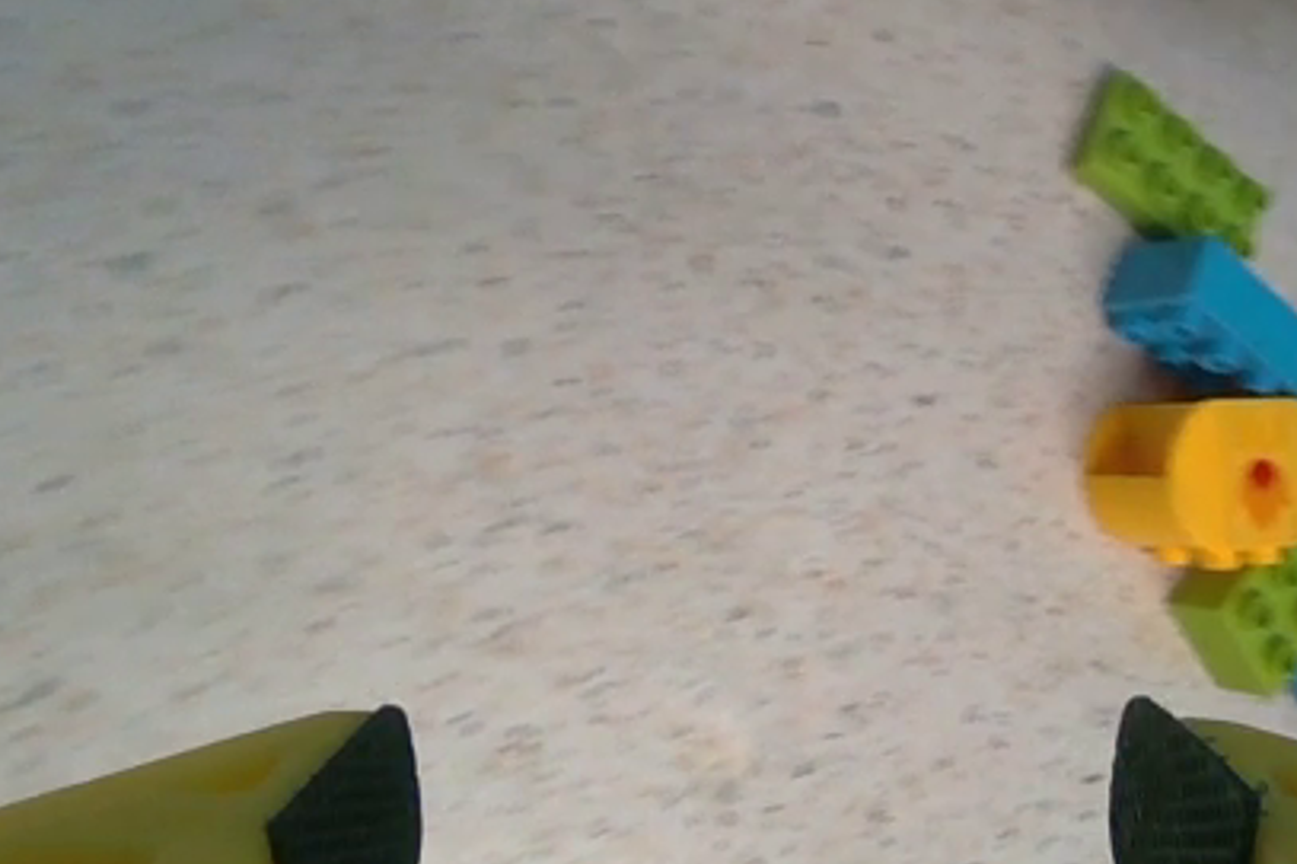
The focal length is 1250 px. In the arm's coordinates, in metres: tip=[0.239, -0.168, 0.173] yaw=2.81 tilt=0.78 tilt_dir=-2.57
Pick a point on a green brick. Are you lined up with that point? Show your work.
Green brick: at (1171, 161)
Going straight down, the gripper lands at: (321, 590)
Offset right in the image ≈ 0.218 m
Offset up in the image ≈ 0.107 m
Image right, in the arm's axes = (cos(yaw), sin(yaw)) = (cos(2.81), sin(2.81)) = (-0.946, 0.326)
Image up, in the arm's axes = (-sin(yaw), cos(yaw)) = (-0.326, -0.946)
Move = offset right · image right + offset up · image up = 0.218 · (-0.946, 0.326) + 0.107 · (-0.326, -0.946) = (-0.241, -0.030) m
Target = tip + move = (0.239, -0.168) + (-0.241, -0.030) = (-0.002, -0.198) m
Length of the move = √((-0.241)² + (-0.030)²) = 0.243 m
Lined up (within 0.02 m)? 0.243 ≥ 0.02, so no
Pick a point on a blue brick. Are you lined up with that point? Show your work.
Blue brick: at (1225, 323)
Going straight down, the gripper lands at: (321, 590)
Offset right in the image ≈ 0.212 m
Offset up in the image ≈ 0.059 m
Image right, in the arm's axes = (cos(yaw), sin(yaw)) = (cos(2.81), sin(2.81)) = (-0.946, 0.326)
Image up, in the arm's axes = (-sin(yaw), cos(yaw)) = (-0.326, -0.946)
Move = offset right · image right + offset up · image up = 0.212 · (-0.946, 0.326) + 0.059 · (-0.326, -0.946) = (-0.220, 0.013) m
Target = tip + move = (0.239, -0.168) + (-0.220, 0.013) = (0.019, -0.155) m
Length of the move = √((-0.220)² + 0.013²) = 0.220 m
Lined up (within 0.02 m)? 0.220 ≥ 0.02, so no
